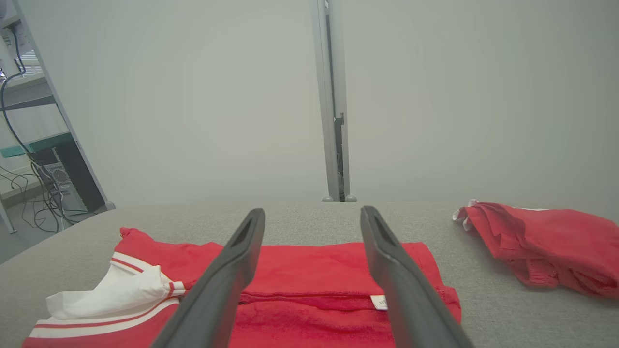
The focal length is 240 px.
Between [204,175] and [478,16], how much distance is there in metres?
0.892

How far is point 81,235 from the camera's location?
1.529 feet

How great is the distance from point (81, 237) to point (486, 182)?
3.147ft

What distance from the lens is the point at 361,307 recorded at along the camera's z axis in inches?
8.76

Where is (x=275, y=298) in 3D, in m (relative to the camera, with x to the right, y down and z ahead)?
(-0.034, 0.105, 0.234)

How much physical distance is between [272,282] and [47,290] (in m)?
0.348

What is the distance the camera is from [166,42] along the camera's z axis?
0.694 m

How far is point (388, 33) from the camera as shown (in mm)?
584

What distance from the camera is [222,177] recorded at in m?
0.830

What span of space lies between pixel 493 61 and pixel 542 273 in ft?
1.803

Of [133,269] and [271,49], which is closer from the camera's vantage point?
[133,269]

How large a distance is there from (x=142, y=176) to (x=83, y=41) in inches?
18.37

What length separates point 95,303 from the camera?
0.250m

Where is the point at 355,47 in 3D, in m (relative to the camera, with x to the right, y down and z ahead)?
(0.117, -0.373, 0.614)

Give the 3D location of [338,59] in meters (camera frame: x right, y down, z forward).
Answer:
(0.077, -0.354, 0.636)

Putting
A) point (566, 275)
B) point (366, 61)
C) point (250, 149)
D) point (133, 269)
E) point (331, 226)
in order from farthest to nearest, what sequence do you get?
point (250, 149)
point (366, 61)
point (331, 226)
point (133, 269)
point (566, 275)

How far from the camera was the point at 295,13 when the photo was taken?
60.9cm

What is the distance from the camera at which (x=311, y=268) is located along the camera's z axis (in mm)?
272

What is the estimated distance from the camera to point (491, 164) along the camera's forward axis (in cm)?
62.4

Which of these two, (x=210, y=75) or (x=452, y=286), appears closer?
(x=452, y=286)

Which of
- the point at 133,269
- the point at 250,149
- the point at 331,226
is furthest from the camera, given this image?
the point at 250,149

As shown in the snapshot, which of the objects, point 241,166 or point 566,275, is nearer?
point 566,275

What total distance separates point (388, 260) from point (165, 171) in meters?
0.971
